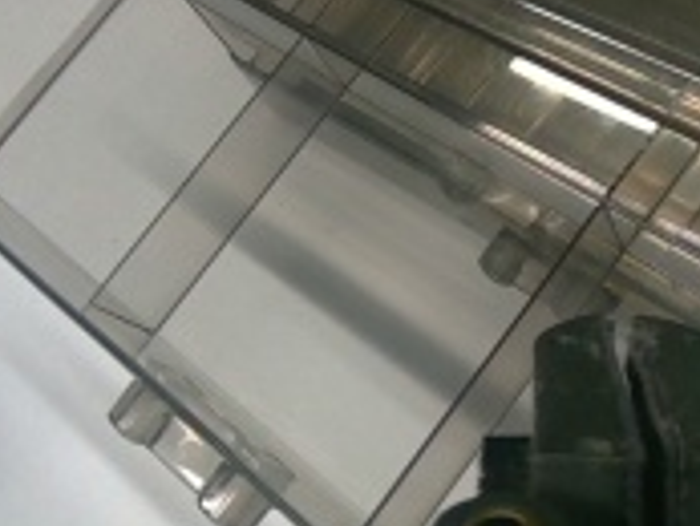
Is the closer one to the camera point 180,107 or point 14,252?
point 14,252

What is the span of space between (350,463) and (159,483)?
58 mm

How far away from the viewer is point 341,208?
0.274 metres

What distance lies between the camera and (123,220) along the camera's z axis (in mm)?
307

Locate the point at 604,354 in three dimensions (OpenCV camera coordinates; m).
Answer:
(0.028, 0.010, 0.094)

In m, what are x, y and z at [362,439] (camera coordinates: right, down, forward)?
(0.004, 0.047, 0.236)

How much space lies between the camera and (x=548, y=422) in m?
0.080

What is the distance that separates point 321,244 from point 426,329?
47 millimetres

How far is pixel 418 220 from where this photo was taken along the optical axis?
0.852 feet

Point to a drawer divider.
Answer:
[495,402]

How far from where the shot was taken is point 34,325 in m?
0.305

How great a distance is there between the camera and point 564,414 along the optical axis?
8.1 cm

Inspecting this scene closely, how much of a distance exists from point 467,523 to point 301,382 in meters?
0.183

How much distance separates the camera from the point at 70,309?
160 millimetres

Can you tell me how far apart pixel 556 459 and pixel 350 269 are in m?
0.190

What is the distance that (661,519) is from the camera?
0.072 m

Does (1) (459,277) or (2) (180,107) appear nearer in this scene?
(1) (459,277)

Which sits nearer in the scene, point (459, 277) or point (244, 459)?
point (244, 459)
